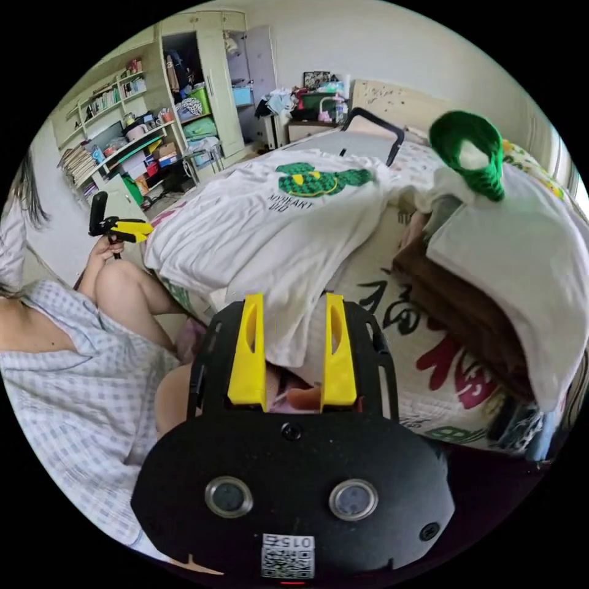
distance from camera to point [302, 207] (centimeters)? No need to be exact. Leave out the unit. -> 32
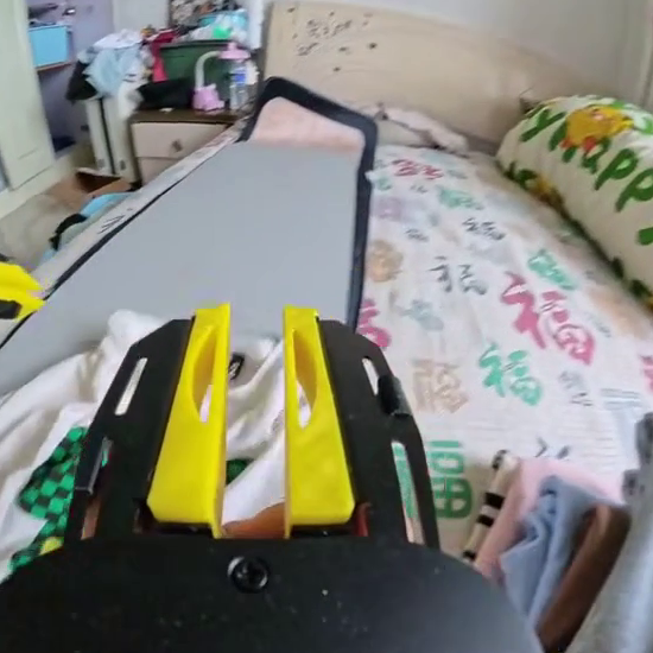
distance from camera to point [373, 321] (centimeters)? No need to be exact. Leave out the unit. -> 43
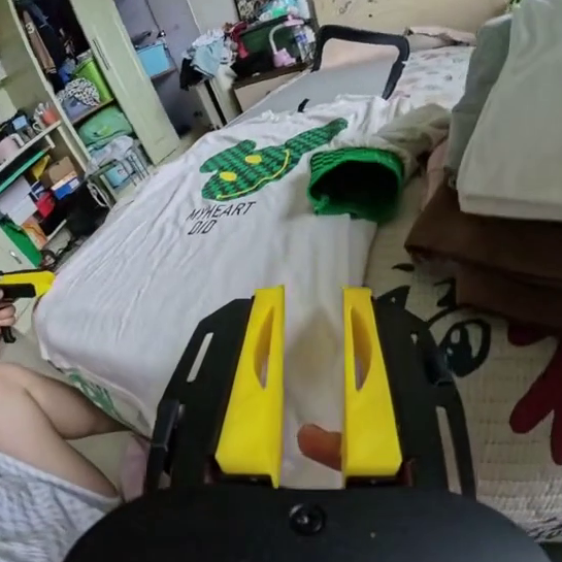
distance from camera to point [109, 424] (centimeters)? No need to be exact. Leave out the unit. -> 59
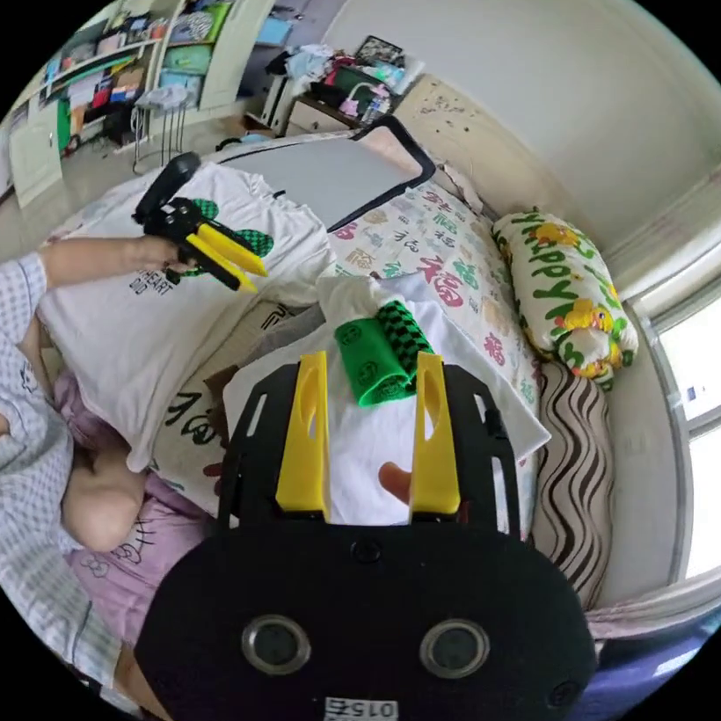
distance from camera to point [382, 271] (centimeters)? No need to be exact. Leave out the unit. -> 70
